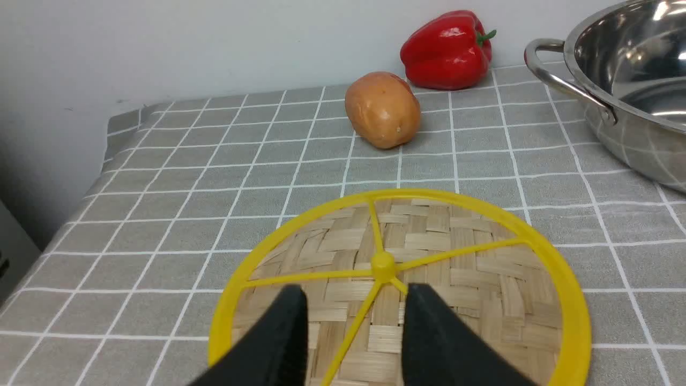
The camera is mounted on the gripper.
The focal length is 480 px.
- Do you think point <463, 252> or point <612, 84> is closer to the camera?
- point <463, 252>
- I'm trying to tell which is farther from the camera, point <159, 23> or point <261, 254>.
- point <159, 23>
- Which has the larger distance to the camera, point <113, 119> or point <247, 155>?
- point <113, 119>
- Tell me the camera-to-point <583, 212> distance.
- 33.3 centimeters
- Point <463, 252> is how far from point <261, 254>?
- 14.1 centimeters
